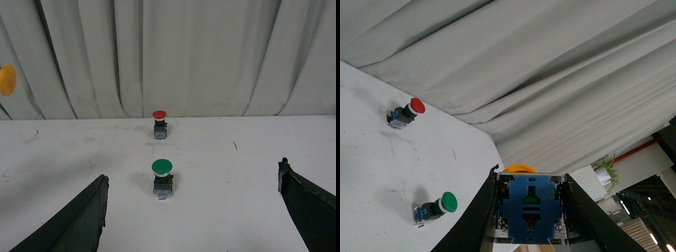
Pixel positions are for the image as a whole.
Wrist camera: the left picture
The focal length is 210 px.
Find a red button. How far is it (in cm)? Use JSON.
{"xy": [158, 124], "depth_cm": 57.2}
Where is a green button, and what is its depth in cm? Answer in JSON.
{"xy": [162, 179], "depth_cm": 38.5}
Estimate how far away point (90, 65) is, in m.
0.576
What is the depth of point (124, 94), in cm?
63.6
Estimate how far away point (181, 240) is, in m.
0.343
